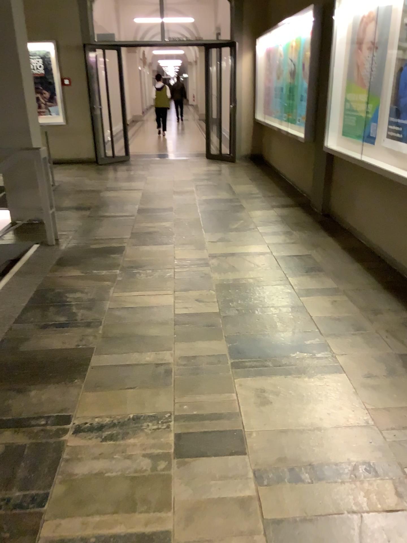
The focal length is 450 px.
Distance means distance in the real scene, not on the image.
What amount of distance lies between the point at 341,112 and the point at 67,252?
9.99 ft

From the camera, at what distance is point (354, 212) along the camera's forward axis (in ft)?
14.2

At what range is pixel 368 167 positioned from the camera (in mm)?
3855

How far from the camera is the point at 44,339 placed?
2.70 meters

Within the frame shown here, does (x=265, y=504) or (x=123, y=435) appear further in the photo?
(x=123, y=435)

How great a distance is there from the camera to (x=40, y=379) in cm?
233

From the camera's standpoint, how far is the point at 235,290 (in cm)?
327

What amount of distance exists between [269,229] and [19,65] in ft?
10.1

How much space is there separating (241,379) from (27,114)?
3.76m

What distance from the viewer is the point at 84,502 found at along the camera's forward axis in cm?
162

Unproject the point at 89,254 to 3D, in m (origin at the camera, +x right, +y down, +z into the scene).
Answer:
(-1.02, -0.10, 4.02)

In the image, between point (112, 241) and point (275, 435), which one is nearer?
point (275, 435)

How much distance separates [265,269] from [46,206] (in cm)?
219

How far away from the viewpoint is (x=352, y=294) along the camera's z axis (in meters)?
3.20

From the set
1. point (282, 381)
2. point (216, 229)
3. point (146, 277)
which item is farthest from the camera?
point (216, 229)

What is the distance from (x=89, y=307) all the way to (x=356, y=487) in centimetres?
203

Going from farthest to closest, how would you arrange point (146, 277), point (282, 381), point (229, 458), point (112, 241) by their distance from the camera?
point (112, 241)
point (146, 277)
point (282, 381)
point (229, 458)

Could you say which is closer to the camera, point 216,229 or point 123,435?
point 123,435

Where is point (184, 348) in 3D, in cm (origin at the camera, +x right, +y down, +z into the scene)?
(-10, 47, 258)

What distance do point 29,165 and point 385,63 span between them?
3342 millimetres

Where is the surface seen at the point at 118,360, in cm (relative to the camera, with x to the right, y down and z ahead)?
(-46, 53, 248)

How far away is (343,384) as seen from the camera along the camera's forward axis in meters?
2.24

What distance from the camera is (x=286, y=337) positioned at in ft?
8.78
